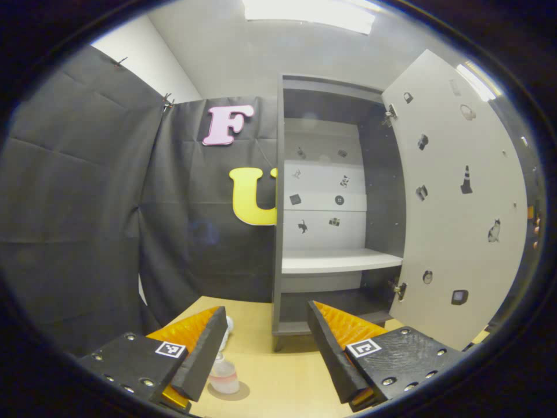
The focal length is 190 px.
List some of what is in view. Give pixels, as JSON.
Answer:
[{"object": "small clear glass bottle", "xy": [223, 376]}, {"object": "white plush", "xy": [230, 325]}]

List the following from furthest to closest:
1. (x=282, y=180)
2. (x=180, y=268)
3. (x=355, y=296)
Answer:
1. (x=180, y=268)
2. (x=355, y=296)
3. (x=282, y=180)

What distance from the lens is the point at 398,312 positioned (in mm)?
372

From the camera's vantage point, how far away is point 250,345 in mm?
462

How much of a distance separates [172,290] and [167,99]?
64.66 inches

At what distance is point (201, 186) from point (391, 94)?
3.298ft

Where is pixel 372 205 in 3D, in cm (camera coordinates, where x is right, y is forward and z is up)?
(38.7, 69.7, 1.7)

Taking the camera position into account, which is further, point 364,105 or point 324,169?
point 324,169

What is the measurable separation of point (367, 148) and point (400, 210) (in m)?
0.388

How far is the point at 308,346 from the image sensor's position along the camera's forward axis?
45.4 cm

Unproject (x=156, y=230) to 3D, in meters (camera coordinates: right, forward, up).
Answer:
(-0.684, 0.874, -0.137)

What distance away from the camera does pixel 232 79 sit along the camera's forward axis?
2.079 metres

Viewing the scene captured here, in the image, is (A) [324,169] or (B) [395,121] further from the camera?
(A) [324,169]

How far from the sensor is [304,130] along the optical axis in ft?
2.600

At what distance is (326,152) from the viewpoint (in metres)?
0.789

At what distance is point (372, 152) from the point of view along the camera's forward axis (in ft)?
2.224

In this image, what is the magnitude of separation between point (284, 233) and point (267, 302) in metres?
0.489

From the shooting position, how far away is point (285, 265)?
17.82 inches
